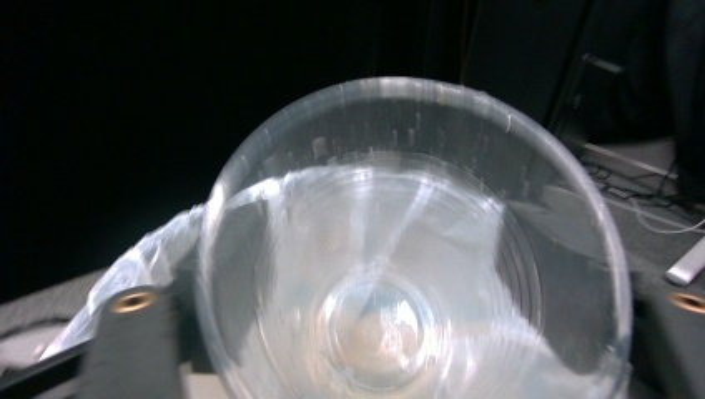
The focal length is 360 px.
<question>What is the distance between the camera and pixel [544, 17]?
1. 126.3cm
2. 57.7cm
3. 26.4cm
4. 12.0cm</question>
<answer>1.</answer>
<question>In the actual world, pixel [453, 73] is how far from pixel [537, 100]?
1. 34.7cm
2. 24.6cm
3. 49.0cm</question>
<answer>1.</answer>
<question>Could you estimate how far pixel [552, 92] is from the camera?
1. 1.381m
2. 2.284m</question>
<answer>1.</answer>
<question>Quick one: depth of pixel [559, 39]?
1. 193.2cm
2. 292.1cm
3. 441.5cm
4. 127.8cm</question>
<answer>4.</answer>
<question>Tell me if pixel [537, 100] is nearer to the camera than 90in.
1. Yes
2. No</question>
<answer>1.</answer>
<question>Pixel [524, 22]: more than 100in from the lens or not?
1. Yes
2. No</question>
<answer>2.</answer>
